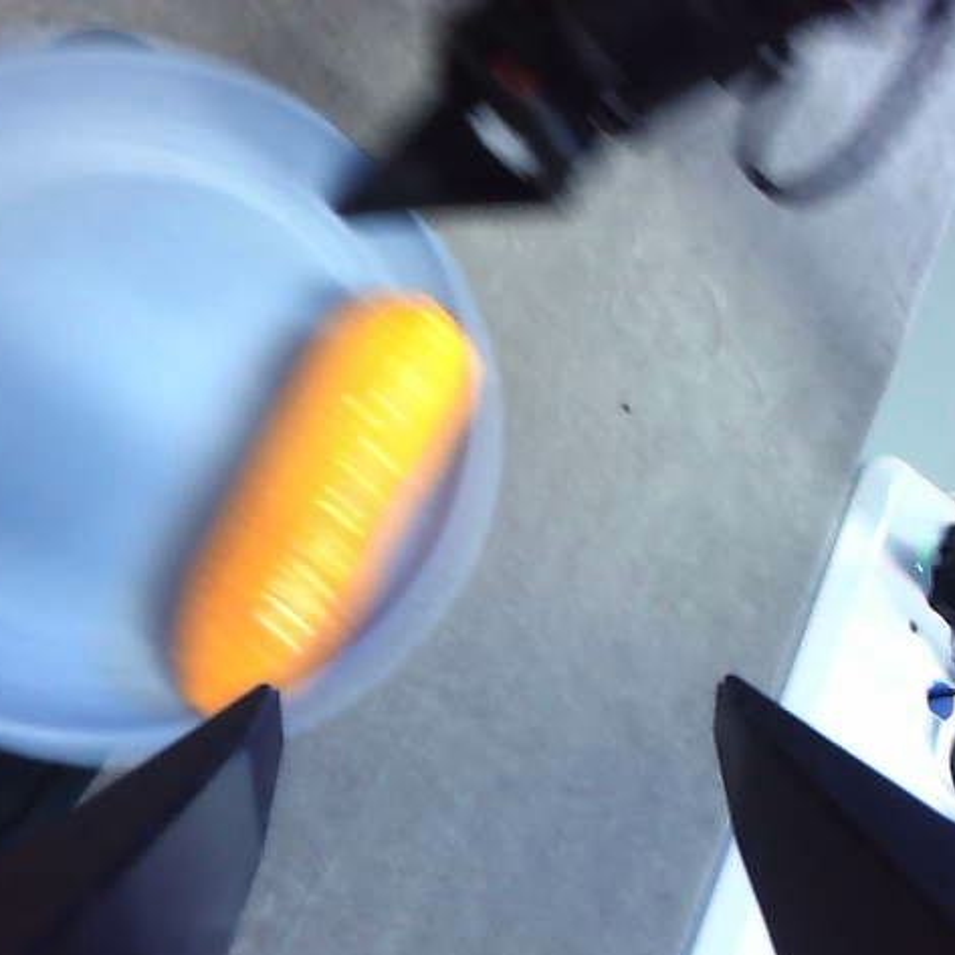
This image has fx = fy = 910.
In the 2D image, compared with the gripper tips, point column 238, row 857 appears lower.
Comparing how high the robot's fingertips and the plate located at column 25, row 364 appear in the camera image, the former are lower.
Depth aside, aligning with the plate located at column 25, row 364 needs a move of 147 mm to the left and 7 mm up.
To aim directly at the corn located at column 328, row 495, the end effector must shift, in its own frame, down.
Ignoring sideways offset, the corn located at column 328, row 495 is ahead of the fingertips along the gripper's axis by 172 mm.
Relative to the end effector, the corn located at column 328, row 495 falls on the left.
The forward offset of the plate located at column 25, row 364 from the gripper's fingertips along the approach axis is 173 mm.
